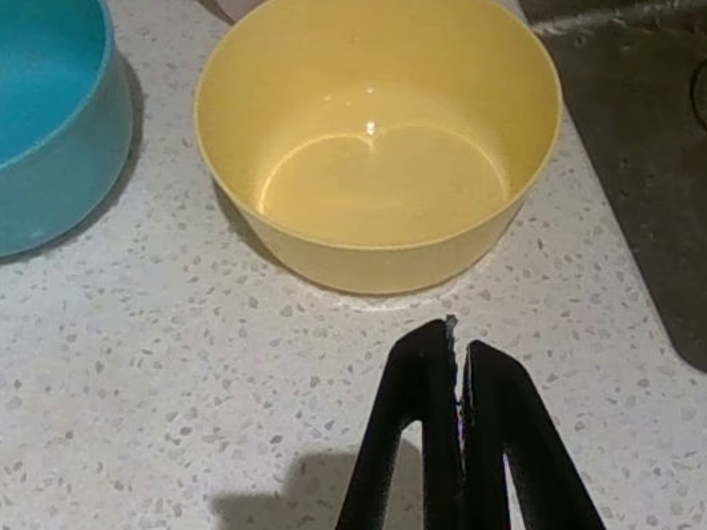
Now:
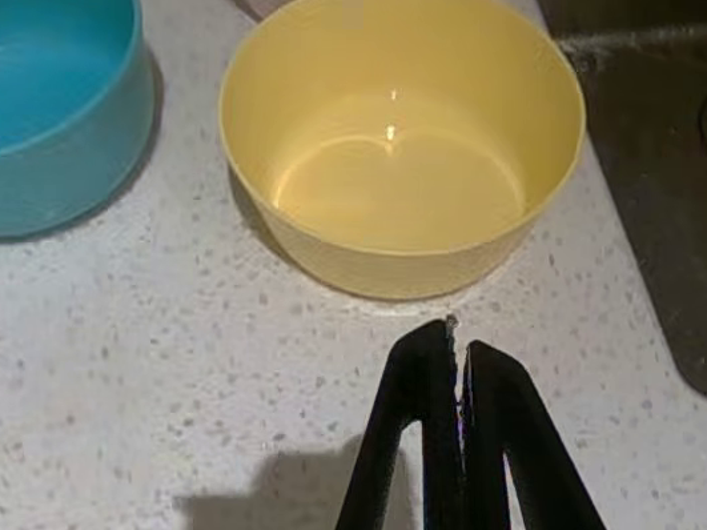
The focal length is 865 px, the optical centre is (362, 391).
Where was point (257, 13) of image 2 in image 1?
[231, 18]
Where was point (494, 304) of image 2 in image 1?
[484, 292]
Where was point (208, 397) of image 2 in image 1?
[204, 404]
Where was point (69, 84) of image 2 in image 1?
[49, 102]
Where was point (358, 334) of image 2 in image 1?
[350, 332]
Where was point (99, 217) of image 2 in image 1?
[86, 233]
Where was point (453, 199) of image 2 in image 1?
[437, 189]
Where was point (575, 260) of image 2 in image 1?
[564, 242]
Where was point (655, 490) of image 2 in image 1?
[657, 468]
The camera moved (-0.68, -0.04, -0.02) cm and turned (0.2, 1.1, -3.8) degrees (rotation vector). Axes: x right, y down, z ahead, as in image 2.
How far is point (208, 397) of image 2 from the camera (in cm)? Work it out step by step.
Same point in image 1: (204, 404)
Lens distortion: small
Corrected for the turn = (204, 404) rotated by (-0.2, -1.1, 3.8) degrees = (186, 396)
Disparity in x = 186 − 208 = -22 px
Pixels from centre = 186 − 362 = -176 px
Depth = (focal length × move right − pixels from centre × move ahead) ÷ disparity = (865 × (-0.68) − (-176) × (-0.02)) ÷ (-22) = (-588.2 − 3.52) ÷ (-22) = -591.72 ÷ (-22) = 26.9 cm
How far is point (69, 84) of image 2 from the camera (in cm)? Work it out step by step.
Same point in image 1: (49, 102)
Lens distortion: small
Corrected for the turn = (49, 102) rotated by (-0.2, -1.1, 3.8) degrees = (50, 83)
Disparity in x = 50 − 69 = -19 px
Pixels from centre = 50 − 362 = -312 px
Depth = (focal length × move right − pixels from centre × move ahead) ÷ disparity = (865 × (-0.68) − (-312) × (-0.02)) ÷ (-19) = (-588.2 − 6.24) ÷ (-19) = -594.44 ÷ (-19) = 31.3 cm
